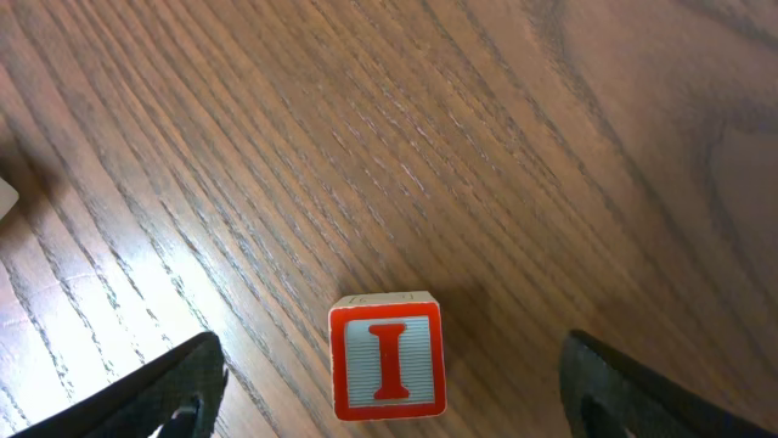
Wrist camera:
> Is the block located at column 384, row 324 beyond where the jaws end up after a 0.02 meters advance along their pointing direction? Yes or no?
No
